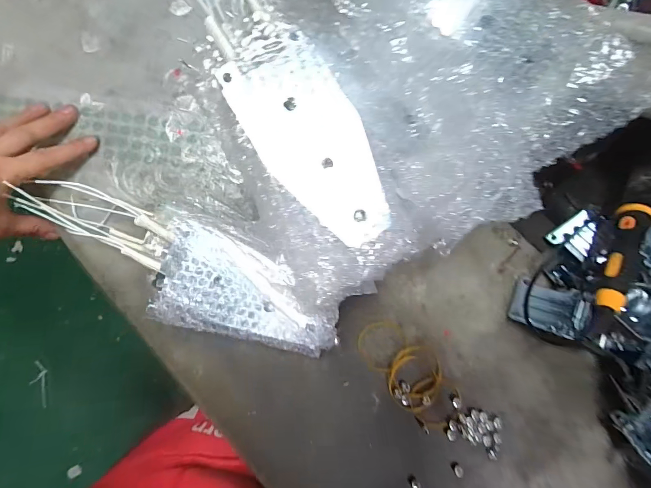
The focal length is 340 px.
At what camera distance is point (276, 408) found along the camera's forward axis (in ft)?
1.149

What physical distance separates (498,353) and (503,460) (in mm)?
116

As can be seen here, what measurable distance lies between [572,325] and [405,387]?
17.0 centimetres

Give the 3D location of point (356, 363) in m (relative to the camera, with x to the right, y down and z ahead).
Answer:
(0.032, 0.125, 0.360)

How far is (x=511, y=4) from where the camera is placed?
0.210m

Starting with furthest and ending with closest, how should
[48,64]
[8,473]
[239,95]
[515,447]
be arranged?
[8,473] > [515,447] > [48,64] > [239,95]

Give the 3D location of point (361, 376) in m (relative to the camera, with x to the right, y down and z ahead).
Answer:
(0.037, 0.139, 0.360)

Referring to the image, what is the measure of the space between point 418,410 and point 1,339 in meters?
1.293

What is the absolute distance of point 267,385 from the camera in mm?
350

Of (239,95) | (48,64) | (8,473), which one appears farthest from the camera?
(8,473)

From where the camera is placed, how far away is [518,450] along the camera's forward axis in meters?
0.375

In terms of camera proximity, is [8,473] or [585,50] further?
[8,473]

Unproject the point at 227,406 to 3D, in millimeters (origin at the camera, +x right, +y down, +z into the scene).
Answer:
(-99, 164, 347)

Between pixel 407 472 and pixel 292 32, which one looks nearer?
pixel 292 32

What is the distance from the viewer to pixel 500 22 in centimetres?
21.0

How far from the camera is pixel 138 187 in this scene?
344 mm

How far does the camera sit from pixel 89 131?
0.342 metres

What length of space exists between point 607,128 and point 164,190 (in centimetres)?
36.2

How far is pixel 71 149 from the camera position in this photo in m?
0.323

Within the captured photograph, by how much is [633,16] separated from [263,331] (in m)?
0.354

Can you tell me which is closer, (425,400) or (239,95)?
(239,95)

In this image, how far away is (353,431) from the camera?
36.3 cm

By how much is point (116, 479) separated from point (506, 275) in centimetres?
47.9
